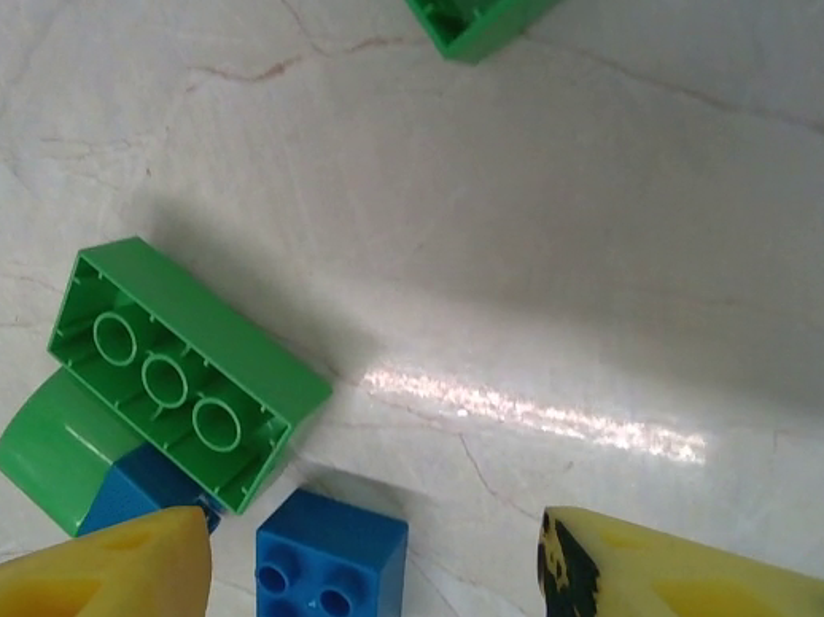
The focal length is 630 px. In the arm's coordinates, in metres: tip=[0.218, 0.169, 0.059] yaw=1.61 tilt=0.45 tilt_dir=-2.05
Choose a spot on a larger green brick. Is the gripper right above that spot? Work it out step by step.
Larger green brick: pixel (196, 377)
Spot straight below the gripper: (461, 412)
Offset right in the picture ≈ -0.056 m
Offset up in the picture ≈ 0.006 m
Picture right, in the arm's axes = (cos(yaw), sin(yaw)) = (cos(1.61), sin(1.61)) = (-0.039, 0.999)
Picture up, in the arm's axes = (-sin(yaw), cos(yaw)) = (-0.999, -0.039)
Move = offset right × picture right + offset up × picture up = -0.056 × (-0.039, 0.999) + 0.006 × (-0.999, -0.039) = (-0.004, -0.056) m
Target = tip + move = (0.218, 0.169) + (-0.004, -0.056) = (0.214, 0.113) m
Distance to move = √((-0.004)² + (-0.056)²) = 0.056 m
Lined up (within 0.02 m)? 0.056 ≥ 0.02, so no
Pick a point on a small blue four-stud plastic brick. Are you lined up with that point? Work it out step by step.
Small blue four-stud plastic brick: pixel (330, 573)
Spot straight below the gripper: (461, 412)
Offset right in the picture ≈ -0.024 m
Offset up in the picture ≈ -0.036 m
Picture right, in the arm's axes = (cos(yaw), sin(yaw)) = (cos(1.61), sin(1.61)) = (-0.039, 0.999)
Picture up, in the arm's axes = (-sin(yaw), cos(yaw)) = (-0.999, -0.039)
Move = offset right × picture right + offset up × picture up = -0.024 × (-0.039, 0.999) + (-0.036) × (-0.999, -0.039) = (0.037, -0.023) m
Target = tip + move = (0.218, 0.169) + (0.037, -0.023) = (0.255, 0.146) m
Distance to move = √(0.037² + (-0.023)²) = 0.044 m
Lined up (within 0.02 m)? 0.044 ≥ 0.02, so no
